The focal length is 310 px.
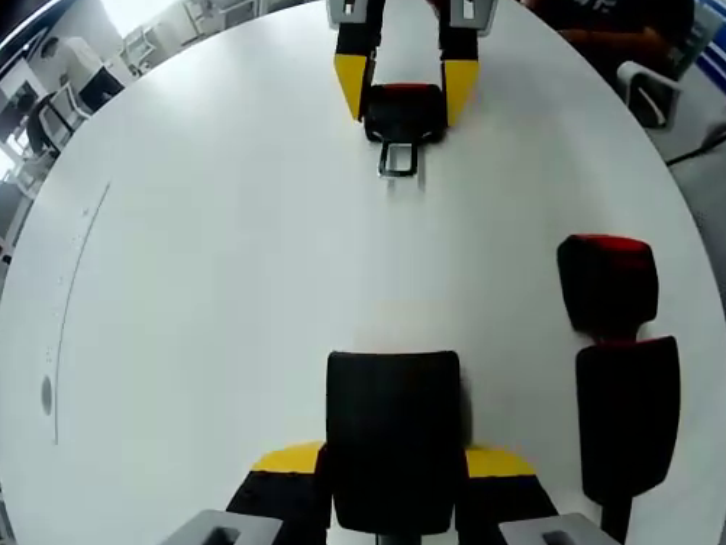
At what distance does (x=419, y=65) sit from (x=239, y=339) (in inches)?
10.39

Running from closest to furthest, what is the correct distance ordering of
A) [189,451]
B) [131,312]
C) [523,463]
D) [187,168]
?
[523,463], [189,451], [131,312], [187,168]

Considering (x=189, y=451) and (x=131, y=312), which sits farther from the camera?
(x=131, y=312)

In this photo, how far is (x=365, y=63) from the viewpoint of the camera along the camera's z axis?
16.2 cm

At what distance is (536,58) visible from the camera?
9.05 inches

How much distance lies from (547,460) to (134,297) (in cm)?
27.4

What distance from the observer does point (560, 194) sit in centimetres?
15.9

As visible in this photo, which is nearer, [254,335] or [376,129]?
[254,335]

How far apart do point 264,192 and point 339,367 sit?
13.2cm

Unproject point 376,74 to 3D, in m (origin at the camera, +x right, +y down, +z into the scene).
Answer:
(0.008, -0.176, 0.232)

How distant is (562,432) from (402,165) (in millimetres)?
174

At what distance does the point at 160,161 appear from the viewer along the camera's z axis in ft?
0.784

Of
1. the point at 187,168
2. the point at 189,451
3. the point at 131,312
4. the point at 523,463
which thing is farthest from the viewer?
the point at 187,168

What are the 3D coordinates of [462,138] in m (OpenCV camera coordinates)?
(0.065, -0.092, 0.186)

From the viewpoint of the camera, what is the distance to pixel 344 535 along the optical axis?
106mm

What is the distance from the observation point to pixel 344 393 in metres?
0.105

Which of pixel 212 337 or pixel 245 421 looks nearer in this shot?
pixel 245 421

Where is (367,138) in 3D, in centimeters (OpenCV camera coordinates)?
(0.2, -8.9, 19.0)

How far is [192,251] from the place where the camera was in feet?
0.601

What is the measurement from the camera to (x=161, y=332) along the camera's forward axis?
163 mm

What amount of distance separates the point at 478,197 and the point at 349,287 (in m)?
0.090

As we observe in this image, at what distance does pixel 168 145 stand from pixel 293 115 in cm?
14.2

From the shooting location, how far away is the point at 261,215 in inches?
7.23
